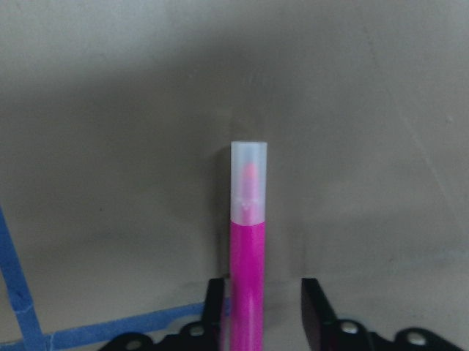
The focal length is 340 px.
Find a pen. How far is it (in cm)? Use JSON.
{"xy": [248, 153], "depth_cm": 14.6}
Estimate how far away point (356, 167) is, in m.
0.159
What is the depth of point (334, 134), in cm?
15.7
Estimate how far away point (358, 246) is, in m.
0.166
